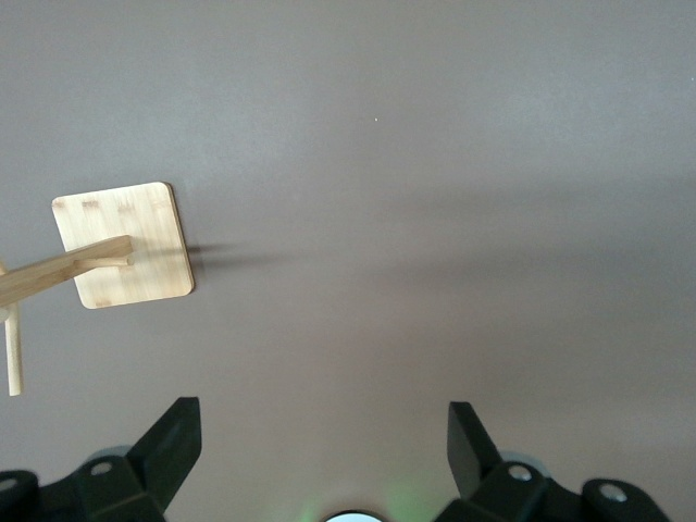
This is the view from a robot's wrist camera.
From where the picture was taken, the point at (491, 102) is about 22 inches away.
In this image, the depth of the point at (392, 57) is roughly 21 inches.
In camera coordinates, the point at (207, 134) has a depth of 22 inches.
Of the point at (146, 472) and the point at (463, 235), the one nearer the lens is the point at (146, 472).
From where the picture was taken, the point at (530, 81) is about 22 inches away.
